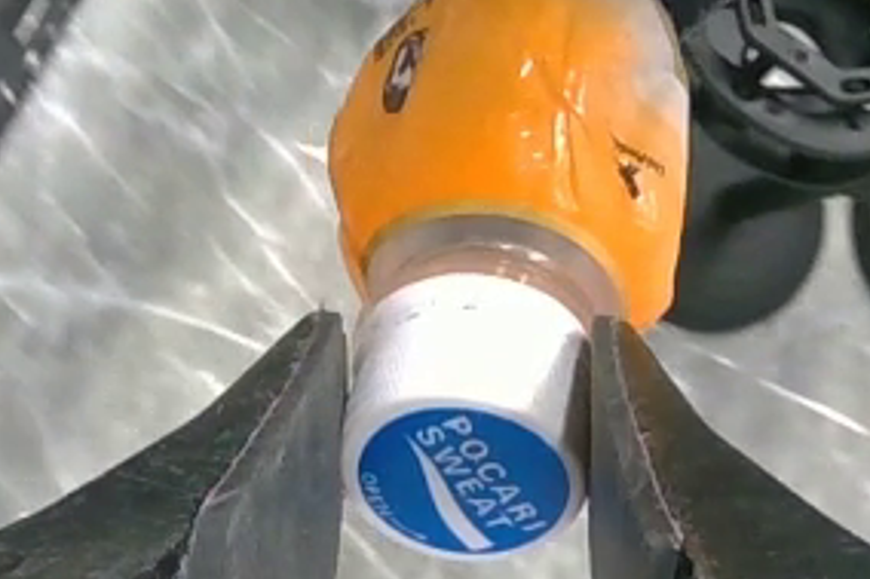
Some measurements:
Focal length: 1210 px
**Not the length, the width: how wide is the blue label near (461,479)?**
2.5 centimeters

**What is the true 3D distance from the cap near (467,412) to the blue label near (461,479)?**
1.1 centimeters

